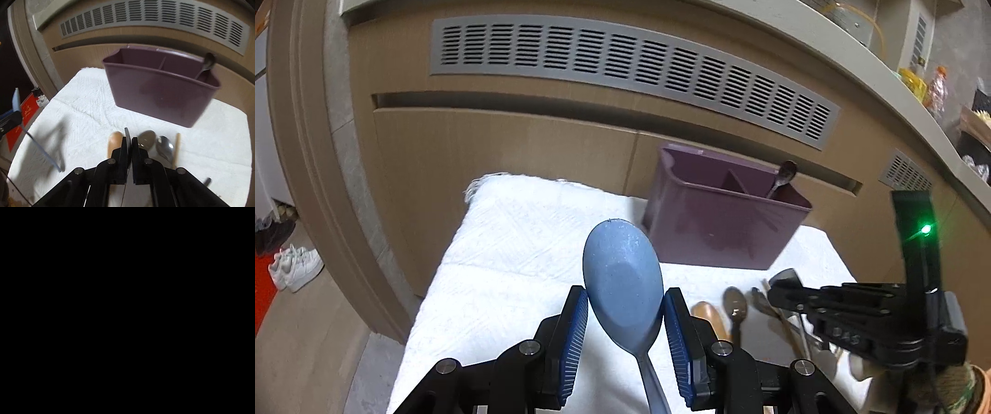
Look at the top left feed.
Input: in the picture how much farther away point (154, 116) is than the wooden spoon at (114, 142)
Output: roughly 3.9 cm
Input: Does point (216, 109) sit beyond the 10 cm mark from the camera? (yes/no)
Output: yes
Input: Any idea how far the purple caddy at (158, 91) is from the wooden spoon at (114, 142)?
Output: roughly 10.4 cm
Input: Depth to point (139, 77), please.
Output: roughly 15.0 cm
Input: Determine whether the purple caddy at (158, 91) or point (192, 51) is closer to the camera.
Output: the purple caddy at (158, 91)
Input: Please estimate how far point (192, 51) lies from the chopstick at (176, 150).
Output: roughly 21.4 cm
